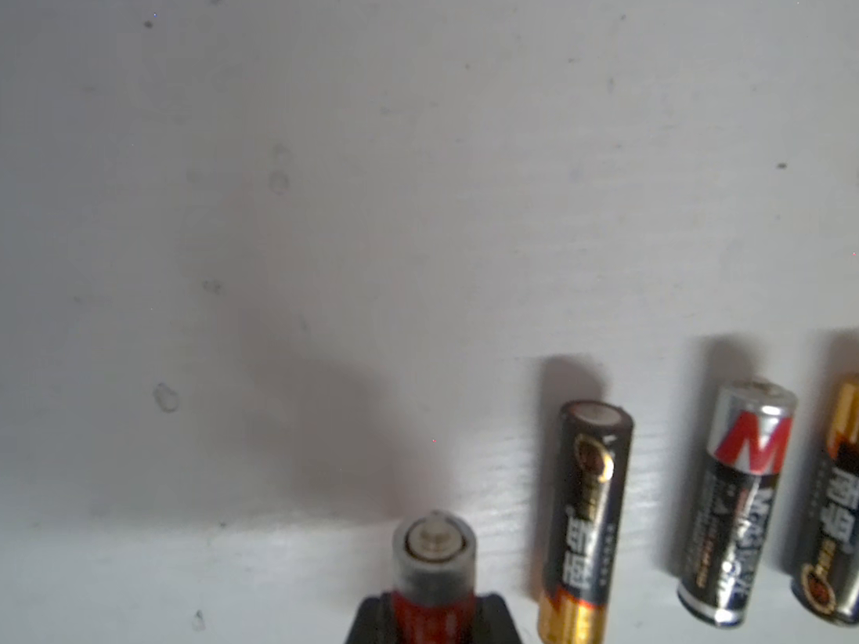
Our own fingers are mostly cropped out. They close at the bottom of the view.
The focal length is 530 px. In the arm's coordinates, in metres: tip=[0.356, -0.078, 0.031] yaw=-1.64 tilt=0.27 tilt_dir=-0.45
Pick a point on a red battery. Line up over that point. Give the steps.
Red battery: at (434, 561)
Spot straight below the gripper: (436, 617)
Offset right in the picture ≈ -0.001 m
Offset up in the picture ≈ 0.019 m
Picture right, in the arm's axes = (cos(yaw), sin(yaw)) = (cos(-1.64), sin(-1.64)) = (-0.069, -0.998)
Picture up, in the arm's axes = (-sin(yaw), cos(yaw)) = (0.998, -0.069)
Move = offset right × picture right + offset up × picture up = -0.001 × (-0.069, -0.998) + 0.019 × (0.998, -0.069) = (0.019, 0.000) m
Goal = tip + move = (0.356, -0.078) + (0.019, 0.000) = (0.375, -0.078) m
Length of the move = √(0.019² + 0.000²) = 0.019 m
Lined up already (within 0.02 m)? 0.019 < 0.02, so yes
